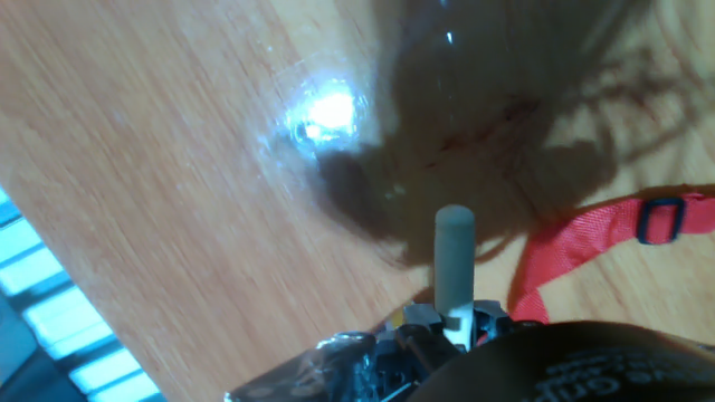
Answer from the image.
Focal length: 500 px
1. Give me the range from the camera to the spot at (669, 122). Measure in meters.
0.250 m
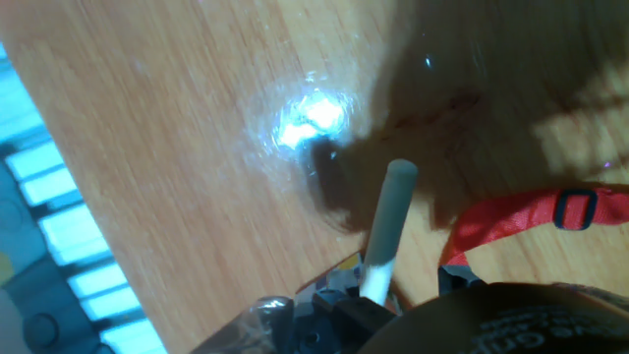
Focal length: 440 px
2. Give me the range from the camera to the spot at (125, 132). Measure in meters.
0.280 m
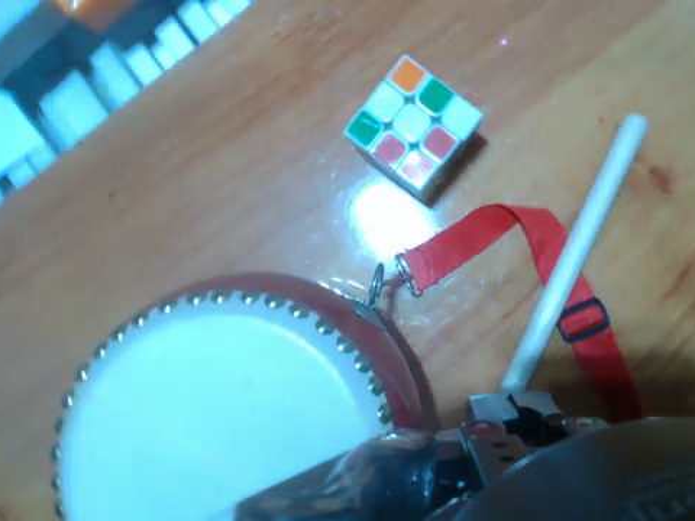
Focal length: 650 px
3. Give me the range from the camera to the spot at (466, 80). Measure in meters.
0.407 m
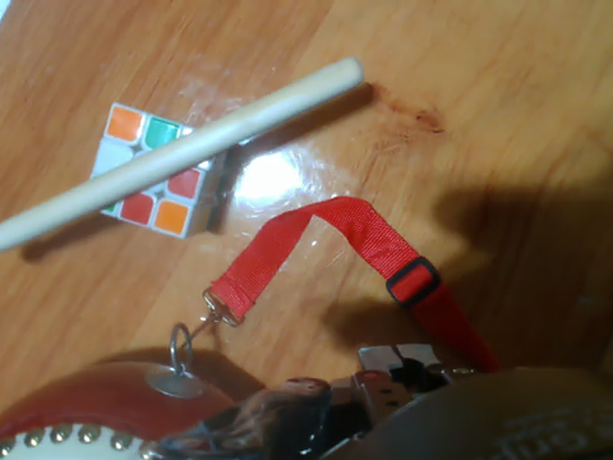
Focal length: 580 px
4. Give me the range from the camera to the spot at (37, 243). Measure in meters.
0.350 m
